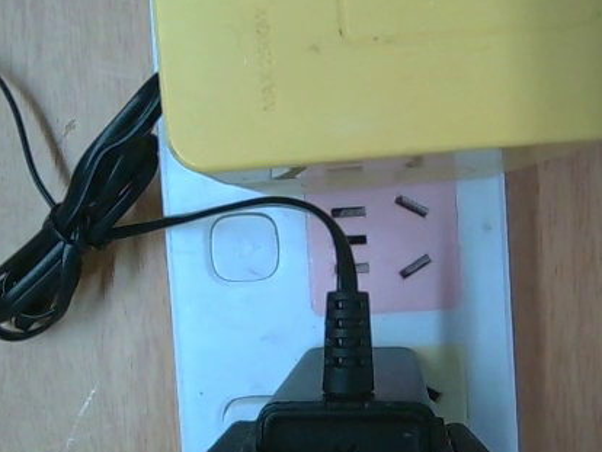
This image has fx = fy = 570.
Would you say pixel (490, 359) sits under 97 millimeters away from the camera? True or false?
False
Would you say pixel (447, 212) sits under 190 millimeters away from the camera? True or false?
True
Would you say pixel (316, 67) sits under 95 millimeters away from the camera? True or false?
True
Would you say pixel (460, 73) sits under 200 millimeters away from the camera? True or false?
True
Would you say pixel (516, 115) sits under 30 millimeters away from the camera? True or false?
False
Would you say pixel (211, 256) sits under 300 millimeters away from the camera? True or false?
True
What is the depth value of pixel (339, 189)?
126 millimeters
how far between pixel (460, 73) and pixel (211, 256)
78 millimeters
